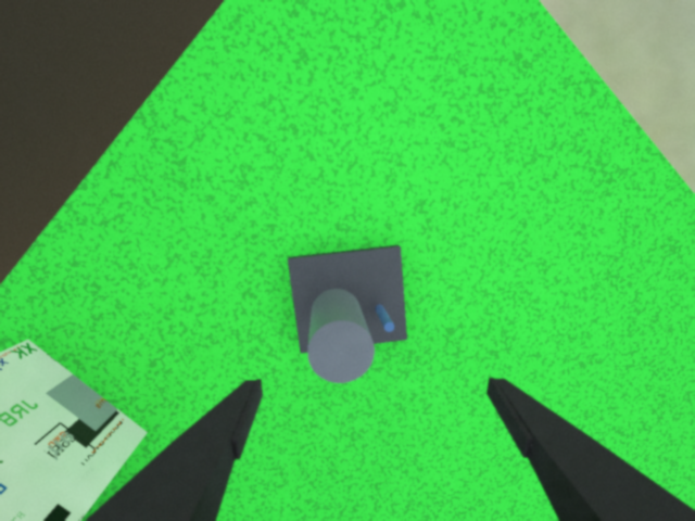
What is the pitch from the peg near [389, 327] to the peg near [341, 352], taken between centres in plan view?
approximately 2.9 cm
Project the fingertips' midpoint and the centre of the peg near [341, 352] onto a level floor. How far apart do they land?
approximately 1.3 cm
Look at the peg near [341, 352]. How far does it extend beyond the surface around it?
approximately 5.8 cm
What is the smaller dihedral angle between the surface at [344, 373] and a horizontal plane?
approximately 0°
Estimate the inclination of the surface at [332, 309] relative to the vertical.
approximately 0°
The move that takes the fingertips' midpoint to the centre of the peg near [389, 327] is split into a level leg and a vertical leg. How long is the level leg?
approximately 1.7 cm
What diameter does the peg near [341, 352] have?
approximately 3.3 cm
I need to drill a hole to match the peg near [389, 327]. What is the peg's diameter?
approximately 0.6 cm
